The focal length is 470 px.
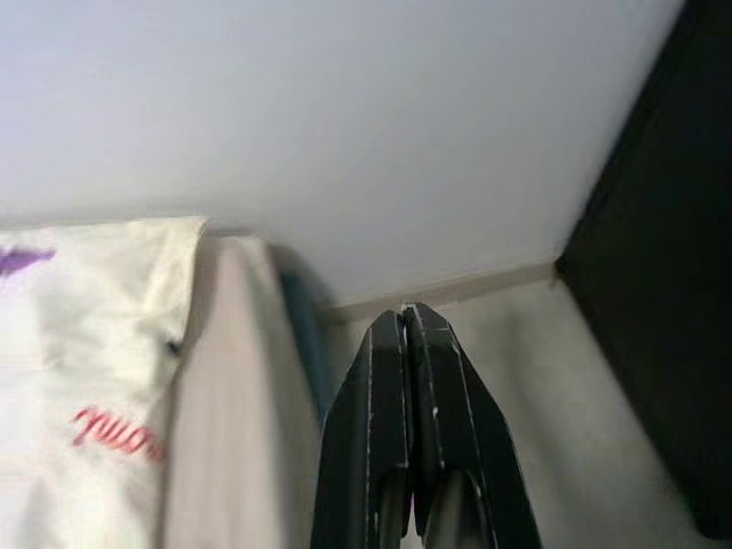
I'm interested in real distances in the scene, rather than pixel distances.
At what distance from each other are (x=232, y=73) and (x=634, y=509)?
87.9cm

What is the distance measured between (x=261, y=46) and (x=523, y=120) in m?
0.34

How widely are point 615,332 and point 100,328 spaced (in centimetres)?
74.4

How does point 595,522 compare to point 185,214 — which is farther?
point 595,522

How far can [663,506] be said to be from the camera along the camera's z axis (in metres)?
0.79

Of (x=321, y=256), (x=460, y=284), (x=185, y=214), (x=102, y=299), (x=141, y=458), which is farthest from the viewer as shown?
(x=460, y=284)

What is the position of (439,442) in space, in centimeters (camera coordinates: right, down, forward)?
(0.9, 2.3, 6.7)

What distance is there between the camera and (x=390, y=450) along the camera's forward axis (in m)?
0.07

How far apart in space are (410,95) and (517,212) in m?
0.33

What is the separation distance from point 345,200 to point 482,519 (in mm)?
624

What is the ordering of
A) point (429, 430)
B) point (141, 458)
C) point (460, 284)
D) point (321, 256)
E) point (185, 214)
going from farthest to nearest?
1. point (460, 284)
2. point (321, 256)
3. point (185, 214)
4. point (141, 458)
5. point (429, 430)

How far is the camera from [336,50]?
47.7 centimetres

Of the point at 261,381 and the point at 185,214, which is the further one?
the point at 185,214

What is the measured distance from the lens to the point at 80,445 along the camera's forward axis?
1.389 feet

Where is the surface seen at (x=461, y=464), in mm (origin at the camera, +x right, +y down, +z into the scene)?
(12, 25, 64)

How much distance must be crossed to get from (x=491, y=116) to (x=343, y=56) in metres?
0.21

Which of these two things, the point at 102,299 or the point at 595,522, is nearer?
the point at 102,299

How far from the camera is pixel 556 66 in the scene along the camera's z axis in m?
0.55

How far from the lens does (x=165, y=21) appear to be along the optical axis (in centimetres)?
42.1

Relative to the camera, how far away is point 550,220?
2.668ft

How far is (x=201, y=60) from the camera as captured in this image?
45.7 centimetres

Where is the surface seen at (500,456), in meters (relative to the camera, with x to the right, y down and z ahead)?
(0.018, 0.025, 0.066)

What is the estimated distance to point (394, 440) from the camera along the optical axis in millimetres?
68
